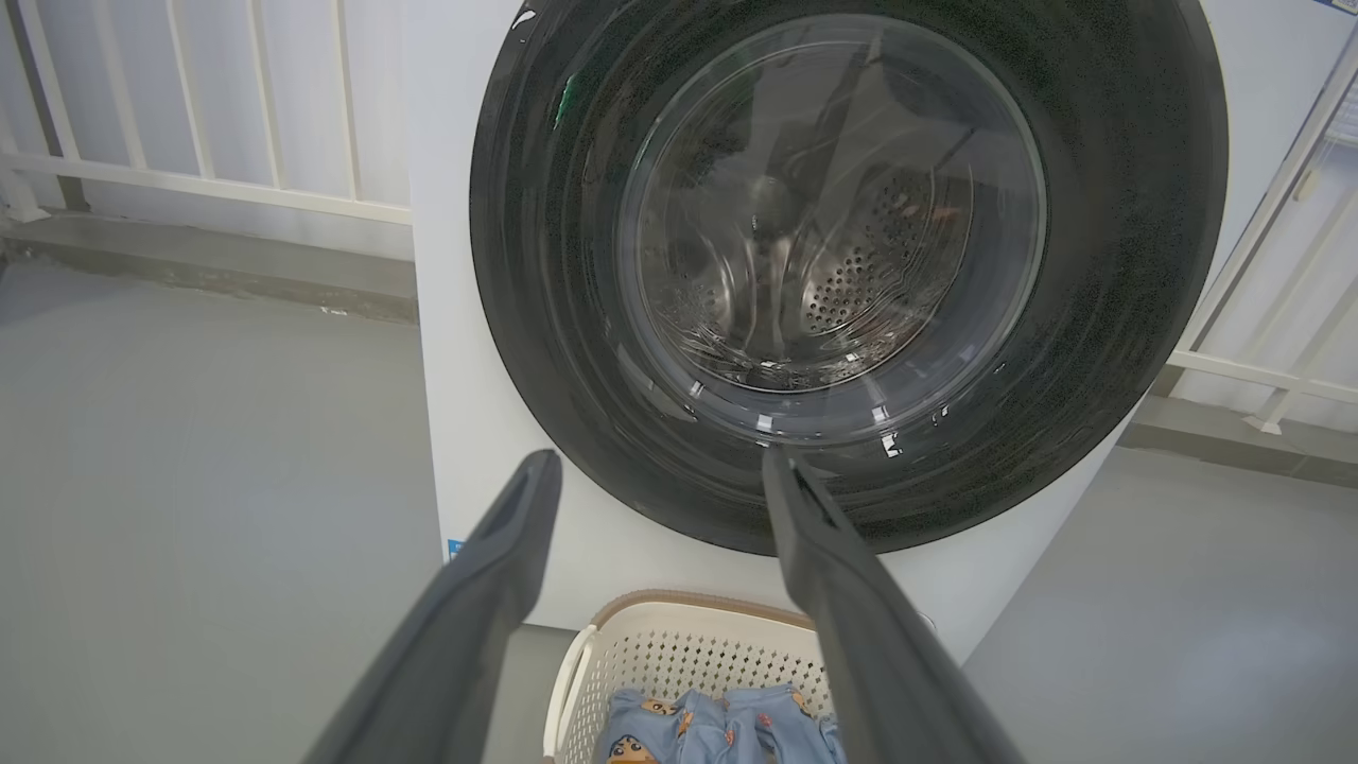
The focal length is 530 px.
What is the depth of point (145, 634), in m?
0.48
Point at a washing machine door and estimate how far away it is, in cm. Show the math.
Position in the image: (551, 266)
Edge pixels: (476, 277), (1203, 277)
Size in pixels = 1203 - 476 = 727 px
Real size ≈ 44.1 cm
Distance from the camera = focal length * real size / size in pixels = 530 * 44.1 / 727 = 32.1 cm
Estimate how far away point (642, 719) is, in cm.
44.5
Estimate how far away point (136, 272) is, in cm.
107.6
